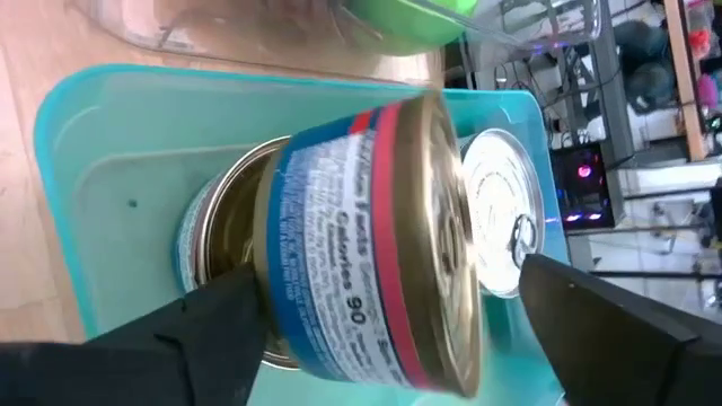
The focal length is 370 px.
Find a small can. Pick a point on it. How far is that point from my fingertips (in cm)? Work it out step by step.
Where the fingertips would meet: pixel (398, 268), depth ≈ 10.9 cm
Small can: pixel (362, 221), depth ≈ 8.2 cm
Forward = object depth - fingertip depth = 8.2 - 10.9 = -2.7 cm
Right of the fingertips ≈ -1.1 cm
Down from the fingertips ≈ -1.5 cm
Total distance = sqrt(forward^2 + right^2 + down^2) = sqrt((-2.7)^2 + (-1.1)^2 + (-1.5)^2) = 3.3 cm
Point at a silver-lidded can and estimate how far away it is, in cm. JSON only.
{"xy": [214, 241], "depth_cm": 11.2}
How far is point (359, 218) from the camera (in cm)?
8.3
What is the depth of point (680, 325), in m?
0.063
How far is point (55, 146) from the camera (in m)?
0.125
